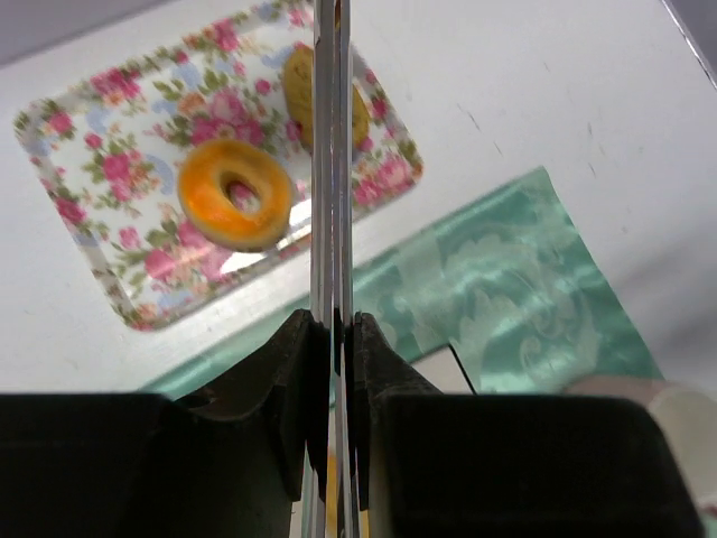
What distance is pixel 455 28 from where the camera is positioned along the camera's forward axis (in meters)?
0.441

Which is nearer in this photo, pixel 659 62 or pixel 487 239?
pixel 487 239

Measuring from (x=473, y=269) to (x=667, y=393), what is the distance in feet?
0.569

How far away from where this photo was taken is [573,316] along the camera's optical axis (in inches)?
16.41

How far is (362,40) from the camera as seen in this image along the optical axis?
0.425 meters

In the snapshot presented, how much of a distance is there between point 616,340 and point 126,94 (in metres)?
0.506

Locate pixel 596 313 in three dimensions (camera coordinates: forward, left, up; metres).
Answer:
(0.419, -0.237, -0.038)

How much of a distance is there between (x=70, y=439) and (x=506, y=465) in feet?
0.104

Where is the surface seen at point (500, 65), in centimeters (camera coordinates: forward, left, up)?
(44.4, -15.3, 21.1)

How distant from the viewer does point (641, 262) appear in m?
0.439

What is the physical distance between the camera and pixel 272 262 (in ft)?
1.270

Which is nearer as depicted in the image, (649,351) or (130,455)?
(130,455)

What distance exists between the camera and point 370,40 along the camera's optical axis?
1.398ft

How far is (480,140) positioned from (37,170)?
398 millimetres

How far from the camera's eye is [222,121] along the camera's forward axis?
1.287 feet

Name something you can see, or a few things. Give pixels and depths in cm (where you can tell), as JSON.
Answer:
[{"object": "cup", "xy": [644, 392], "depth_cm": 32.0}, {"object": "long bread", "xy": [359, 110]}]

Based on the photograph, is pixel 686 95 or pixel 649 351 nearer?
pixel 649 351

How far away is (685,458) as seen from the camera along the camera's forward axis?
31.3 cm
